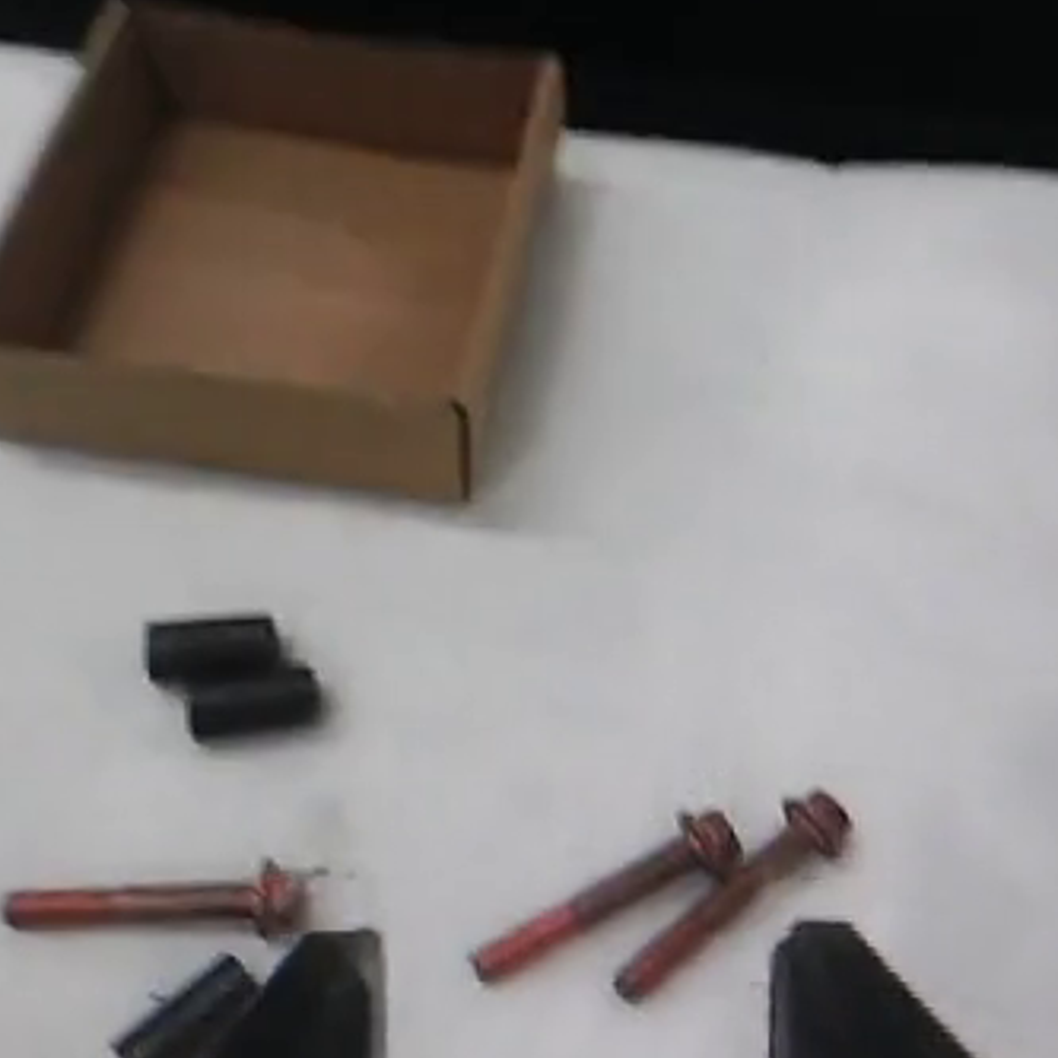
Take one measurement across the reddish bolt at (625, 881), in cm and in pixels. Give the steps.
Real size ≈ 7.1 cm
Edges: (475, 953), (733, 830)
Apparent size = √((733 - 475)² + (953 - 830)²) = 286 px
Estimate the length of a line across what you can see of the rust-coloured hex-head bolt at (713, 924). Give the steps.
Real size ≈ 7.3 cm
Edges: (636, 1002), (836, 802)
Apparent size = √((836 - 636)² + (1002 - 802)²) = 283 px
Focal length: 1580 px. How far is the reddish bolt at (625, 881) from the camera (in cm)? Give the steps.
Depth = focal length × real size / apparent size = 1580 × 7.1 / 286 = 39.2 cm
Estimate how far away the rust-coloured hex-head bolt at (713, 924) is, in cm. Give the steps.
Depth = focal length × real size / apparent size = 1580 × 7.3 / 283 = 40.8 cm
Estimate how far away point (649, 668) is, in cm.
43.8
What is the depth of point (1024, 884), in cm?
41.4
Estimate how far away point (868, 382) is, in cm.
49.1
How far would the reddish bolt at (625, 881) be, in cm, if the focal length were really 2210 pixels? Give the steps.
Depth = focal length × real size / apparent size = 2210 × 7.1 / 286 = 54.9 cm
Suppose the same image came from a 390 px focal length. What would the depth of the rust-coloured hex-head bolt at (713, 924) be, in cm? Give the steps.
Depth = focal length × real size / apparent size = 390 × 7.3 / 283 = 10.1 cm
